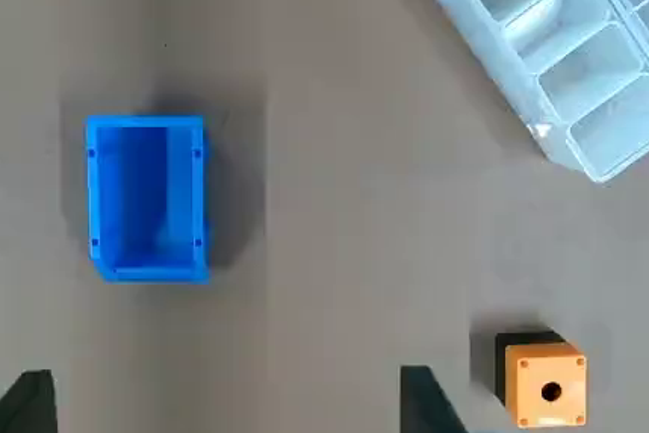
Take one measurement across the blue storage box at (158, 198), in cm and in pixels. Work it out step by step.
True size ≈ 11.2 cm
Edge pixels: (87, 200), (202, 197)
Apparent size = sqrt((202 - 87)^2 + (200 - 197)^2) = 115 px
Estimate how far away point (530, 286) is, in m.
0.65
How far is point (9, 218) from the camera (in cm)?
65.4
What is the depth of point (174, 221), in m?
0.65
